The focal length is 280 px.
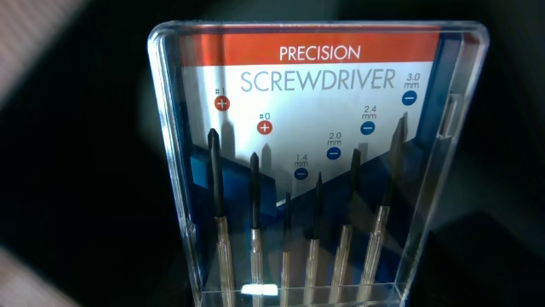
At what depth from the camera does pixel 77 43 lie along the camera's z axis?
12.4cm

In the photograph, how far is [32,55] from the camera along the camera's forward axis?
0.125 meters

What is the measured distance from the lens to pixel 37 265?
123mm

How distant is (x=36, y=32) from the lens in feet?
0.402

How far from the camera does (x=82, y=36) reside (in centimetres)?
12.3
